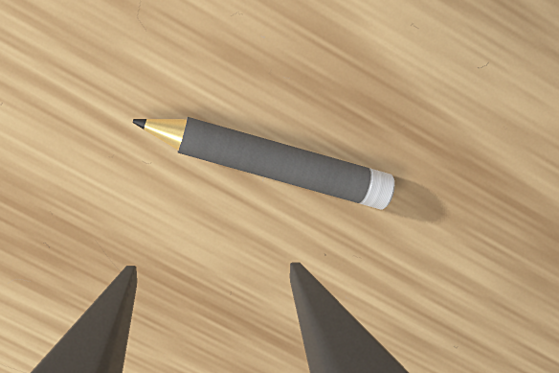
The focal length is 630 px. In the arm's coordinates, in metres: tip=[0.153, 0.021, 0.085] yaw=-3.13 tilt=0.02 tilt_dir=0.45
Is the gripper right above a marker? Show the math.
Marker: at (274, 160)
Where the gripper would land: (214, 109)
Gap right in the picture ≈ 0.024 m
Gap up in the picture ≈ -0.017 m
Picture right, in the arm's axes = (cos(yaw), sin(yaw)) = (cos(-3.13), sin(-3.13)) = (-1.000, -0.012)
Picture up, in the arm's axes = (-sin(yaw), cos(yaw)) = (0.012, -1.000)
Move = gap right · picture right + gap up · picture up = 0.024 · (-1.000, -0.012) + (-0.017) · (0.012, -1.000) = (-0.024, 0.017) m
New position = tip + move = (0.153, 0.021) + (-0.024, 0.017) = (0.129, 0.038) m
Distance to move = √((-0.024)² + 0.017²) = 0.029 m
Lined up (within 0.02 m)? 0.029 ≥ 0.02, so no
